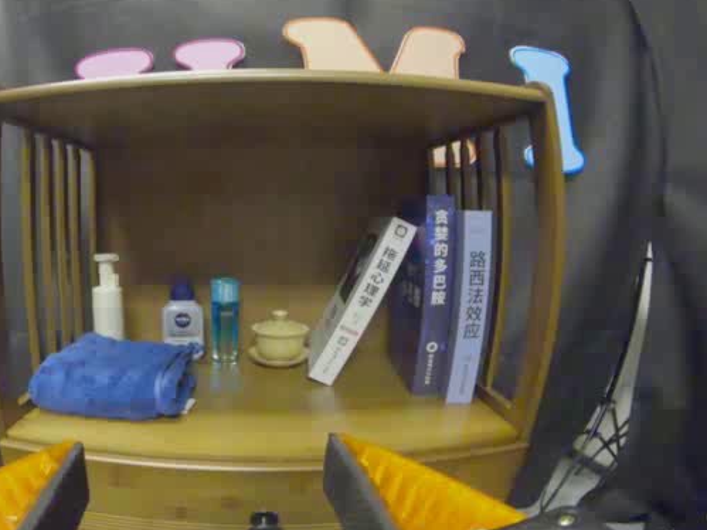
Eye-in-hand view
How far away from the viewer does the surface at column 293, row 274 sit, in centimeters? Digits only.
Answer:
77
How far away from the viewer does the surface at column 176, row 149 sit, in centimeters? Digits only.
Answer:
70
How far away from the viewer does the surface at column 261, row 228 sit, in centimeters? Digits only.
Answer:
75
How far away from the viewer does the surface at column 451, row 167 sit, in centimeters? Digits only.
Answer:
69
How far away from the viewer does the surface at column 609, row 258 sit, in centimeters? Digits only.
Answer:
117
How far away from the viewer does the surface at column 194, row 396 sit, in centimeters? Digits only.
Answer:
53
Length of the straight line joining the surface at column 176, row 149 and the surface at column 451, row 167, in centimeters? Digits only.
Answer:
44
